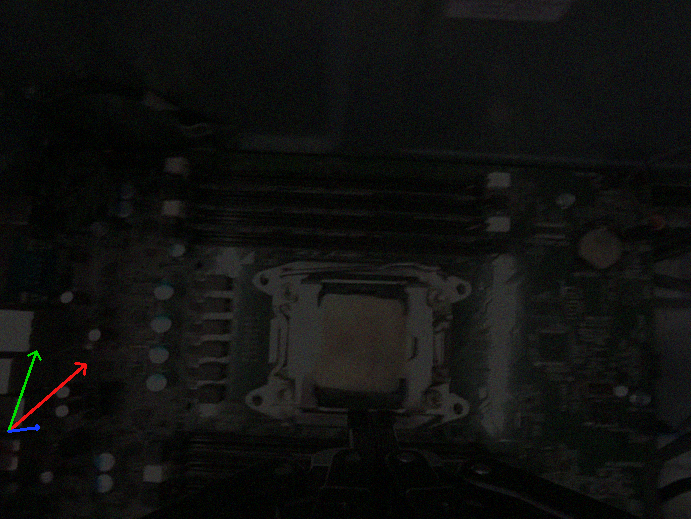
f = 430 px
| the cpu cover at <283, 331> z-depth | 20 cm. |
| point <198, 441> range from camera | 19 cm. |
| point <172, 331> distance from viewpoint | 20 cm. |
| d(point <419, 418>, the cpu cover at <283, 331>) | 7 cm. |
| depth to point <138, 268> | 20 cm. |
